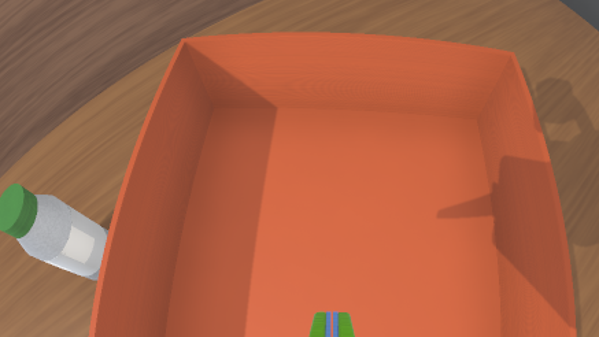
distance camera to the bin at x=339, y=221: 225 mm
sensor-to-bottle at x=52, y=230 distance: 165 mm
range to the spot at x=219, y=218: 235 mm
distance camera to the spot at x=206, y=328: 198 mm
